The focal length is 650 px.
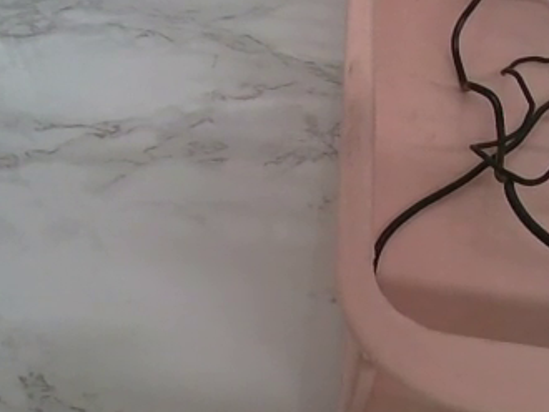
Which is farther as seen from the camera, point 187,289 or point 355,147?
point 187,289

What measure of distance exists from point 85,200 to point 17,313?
45mm

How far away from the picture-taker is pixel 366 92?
12.4 cm

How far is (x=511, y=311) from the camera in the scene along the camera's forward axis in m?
0.185

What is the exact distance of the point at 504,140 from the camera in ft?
0.750

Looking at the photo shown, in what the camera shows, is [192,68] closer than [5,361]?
No

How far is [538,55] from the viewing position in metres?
0.262

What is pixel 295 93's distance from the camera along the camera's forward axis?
25.1 centimetres

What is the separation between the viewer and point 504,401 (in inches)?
3.41

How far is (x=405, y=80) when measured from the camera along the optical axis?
250mm

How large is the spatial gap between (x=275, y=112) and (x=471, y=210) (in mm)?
80

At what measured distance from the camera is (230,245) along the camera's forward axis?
0.665 feet

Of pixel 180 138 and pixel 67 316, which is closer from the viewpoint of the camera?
pixel 67 316

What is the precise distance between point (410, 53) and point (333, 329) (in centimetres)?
12.7

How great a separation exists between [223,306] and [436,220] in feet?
0.239

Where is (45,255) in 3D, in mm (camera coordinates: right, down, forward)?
(-71, 15, 199)

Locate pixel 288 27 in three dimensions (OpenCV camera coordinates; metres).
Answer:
(0.006, -0.074, 0.278)

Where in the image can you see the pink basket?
(531, 362)
